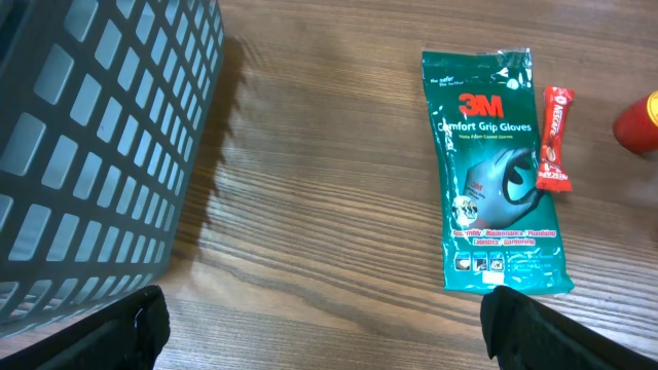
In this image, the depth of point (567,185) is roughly 36 centimetres.
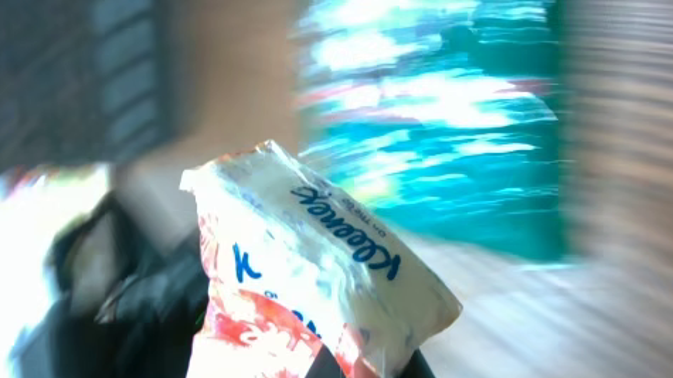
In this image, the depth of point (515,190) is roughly 15 centimetres.
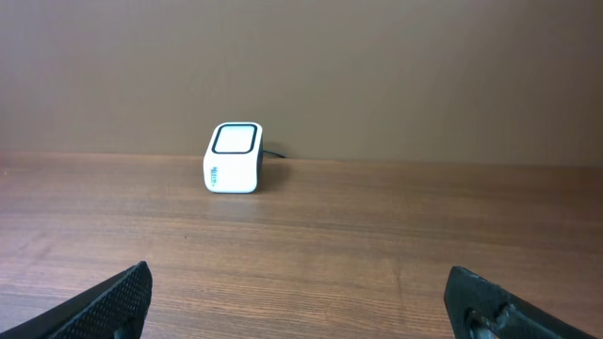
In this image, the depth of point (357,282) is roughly 34 centimetres.
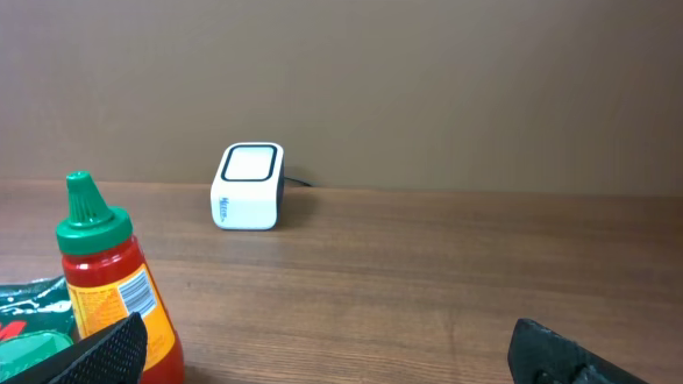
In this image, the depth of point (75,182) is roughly 21 centimetres.
